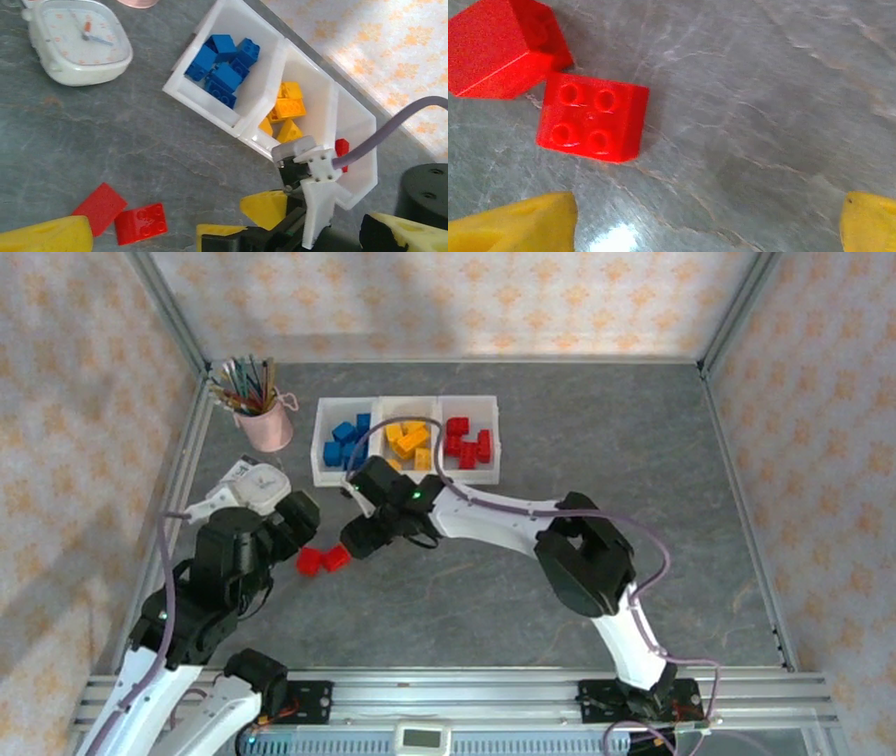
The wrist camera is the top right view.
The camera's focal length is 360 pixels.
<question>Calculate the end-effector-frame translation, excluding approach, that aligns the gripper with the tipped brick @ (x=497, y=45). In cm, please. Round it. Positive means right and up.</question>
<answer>[-8, 2]</answer>
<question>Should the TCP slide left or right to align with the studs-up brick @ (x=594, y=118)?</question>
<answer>left</answer>
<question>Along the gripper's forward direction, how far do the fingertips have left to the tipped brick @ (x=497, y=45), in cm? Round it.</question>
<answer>6</answer>
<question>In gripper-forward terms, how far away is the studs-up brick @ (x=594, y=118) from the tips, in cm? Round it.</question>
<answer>5</answer>
